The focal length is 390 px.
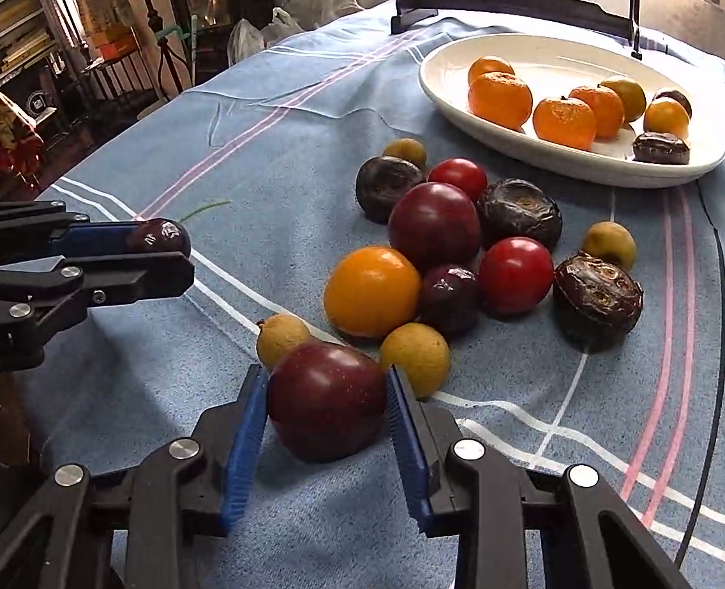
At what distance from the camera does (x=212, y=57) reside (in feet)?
4.755

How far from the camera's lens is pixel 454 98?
271mm

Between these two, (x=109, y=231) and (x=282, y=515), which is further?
(x=109, y=231)

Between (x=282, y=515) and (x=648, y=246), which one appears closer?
(x=282, y=515)

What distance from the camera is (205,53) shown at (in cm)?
145.2

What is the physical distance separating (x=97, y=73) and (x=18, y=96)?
115.5 cm

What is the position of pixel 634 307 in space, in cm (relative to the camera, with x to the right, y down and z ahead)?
(10.6, 0.6, 12.6)

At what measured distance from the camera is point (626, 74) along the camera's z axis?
0.900 feet

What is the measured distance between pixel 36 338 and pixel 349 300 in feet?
0.359

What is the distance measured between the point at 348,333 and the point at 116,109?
11.071 feet

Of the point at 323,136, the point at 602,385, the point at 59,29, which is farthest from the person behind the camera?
the point at 59,29

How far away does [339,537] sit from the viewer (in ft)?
0.333

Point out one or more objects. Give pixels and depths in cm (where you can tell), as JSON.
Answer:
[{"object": "black cable", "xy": [724, 291]}, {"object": "dark red plum", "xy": [327, 401], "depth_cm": 11.1}]

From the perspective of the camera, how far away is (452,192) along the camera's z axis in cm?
15.8

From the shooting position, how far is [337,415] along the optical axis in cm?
11.1

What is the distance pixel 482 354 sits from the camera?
14.8cm

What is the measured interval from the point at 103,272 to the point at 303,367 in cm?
8.2

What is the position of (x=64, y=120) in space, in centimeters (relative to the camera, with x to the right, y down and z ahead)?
(-272.3, -158.9, 258.0)
